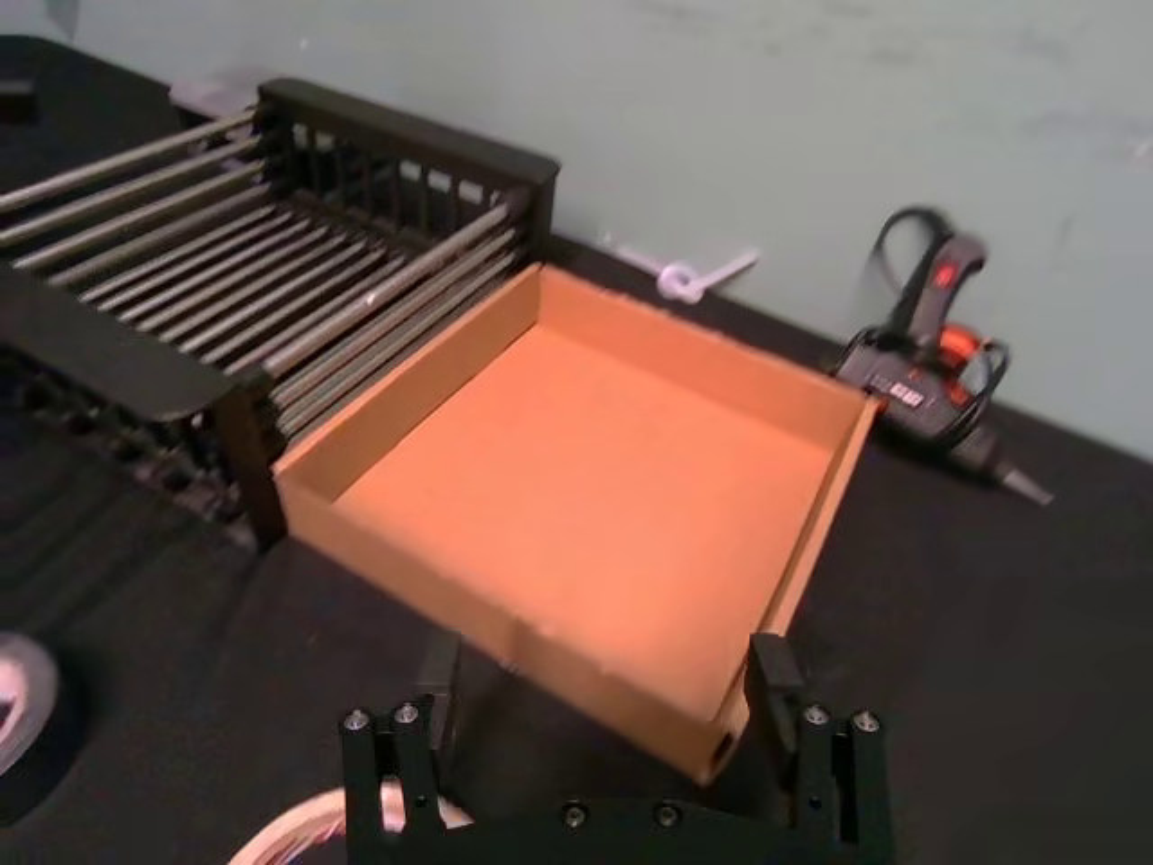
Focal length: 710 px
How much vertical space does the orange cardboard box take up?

37 mm

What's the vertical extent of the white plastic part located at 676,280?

33 mm

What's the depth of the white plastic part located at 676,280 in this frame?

469 mm

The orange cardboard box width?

200 mm

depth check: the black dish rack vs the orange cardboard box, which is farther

the black dish rack

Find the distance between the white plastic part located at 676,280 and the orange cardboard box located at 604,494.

193 mm

